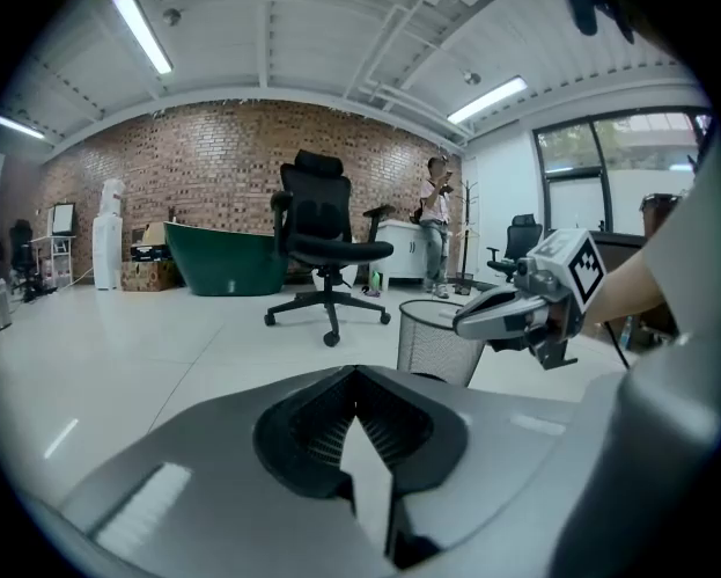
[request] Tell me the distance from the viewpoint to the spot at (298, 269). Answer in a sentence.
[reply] The spot at (298, 269) is at a depth of 6.7 feet.
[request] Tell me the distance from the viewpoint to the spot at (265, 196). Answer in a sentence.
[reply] The spot at (265, 196) is at a depth of 5.7 feet.
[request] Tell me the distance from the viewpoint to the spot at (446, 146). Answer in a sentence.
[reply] The spot at (446, 146) is at a depth of 8.0 feet.
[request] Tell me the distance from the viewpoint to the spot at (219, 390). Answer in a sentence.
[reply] The spot at (219, 390) is at a depth of 1.3 feet.
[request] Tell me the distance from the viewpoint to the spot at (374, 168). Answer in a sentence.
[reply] The spot at (374, 168) is at a depth of 7.0 feet.
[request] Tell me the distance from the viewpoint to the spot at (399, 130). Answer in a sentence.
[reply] The spot at (399, 130) is at a depth of 7.0 feet.
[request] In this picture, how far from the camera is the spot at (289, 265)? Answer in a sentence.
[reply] Relative to the camera, the spot at (289, 265) sits at a depth of 6.6 feet.
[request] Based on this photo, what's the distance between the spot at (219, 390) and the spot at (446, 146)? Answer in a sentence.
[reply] The spot at (446, 146) lies at a distance from the spot at (219, 390) of about 13.1 feet.
